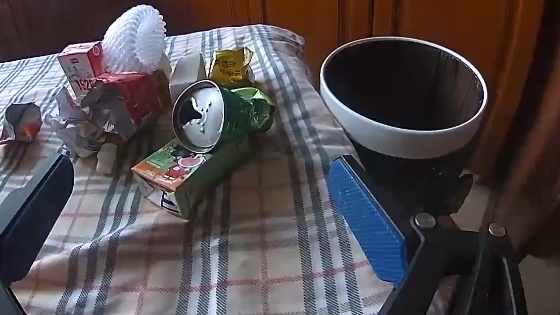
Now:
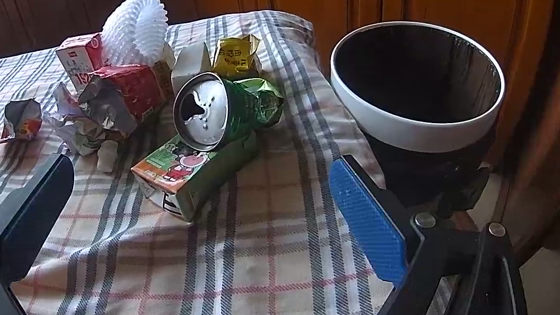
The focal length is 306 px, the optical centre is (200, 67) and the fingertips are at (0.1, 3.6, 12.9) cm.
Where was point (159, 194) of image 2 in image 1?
[157, 193]
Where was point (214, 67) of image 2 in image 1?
[210, 77]
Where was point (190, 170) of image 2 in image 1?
[187, 170]
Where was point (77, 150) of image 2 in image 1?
[77, 153]
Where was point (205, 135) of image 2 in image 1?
[201, 138]
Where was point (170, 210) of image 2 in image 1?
[168, 208]
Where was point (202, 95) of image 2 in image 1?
[199, 101]
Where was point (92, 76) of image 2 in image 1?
[94, 82]
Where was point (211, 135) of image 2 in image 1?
[208, 139]
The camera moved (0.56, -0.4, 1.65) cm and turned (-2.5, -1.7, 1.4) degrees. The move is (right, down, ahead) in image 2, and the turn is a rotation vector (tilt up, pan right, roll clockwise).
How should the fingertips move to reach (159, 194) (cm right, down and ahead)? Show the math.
In image 1: (157, 193)
Lens distortion: small
With the camera's turn undone = (157, 193) rotated by (2.5, 1.7, -1.4) degrees = (170, 178)
Shift in y = 178 - 194 = -16 px
Pixels from centre = 178 - 67 = 111 px
Depth = (focal length × move down - pixels from centre × move ahead) / shift = (306 × (-0.4) - 111 × 1.65) / (-16) = (-122.4 - 183.15) / (-16) = -305.55 / (-16) = 19.1 cm
Right of the camera ≈ -2.8 cm
Down from the camera ≈ 8.5 cm
From the fingertips = (right, down, depth) - fingertips = (-2.8, 8.5, 19.1) - (0.1, 3.6, 12.9) = (-2.9, 4.9, 6.2) cm
If I closed now, would that point be between the fingertips? no
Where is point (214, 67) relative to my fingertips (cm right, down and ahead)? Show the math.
In image 1: (210, 77)
Lens distortion: small
With the camera's turn undone = (210, 77) rotated by (2.5, 1.7, -1.4) degrees = (219, 63)
Shift in x = 219 - 214 = 5 px, too small to triangulate
Depth ≈ 29.8 cm
Right of the camera = (x - centre x) × depth / focal length = (214 - 200) × 29.8 / 306 = 1.4 cm
Down from the camera = (y - centre y) × depth / focal length = (67 - 67) × 29.8 / 306 = 0.0 cm
From the fingertips = (right, down, depth) - fingertips = (1.4, 0.0, 29.8) - (0.1, 3.6, 12.9) = (1.3, -3.6, 16.9) cm
If I closed now, would that point be between the fingertips? no
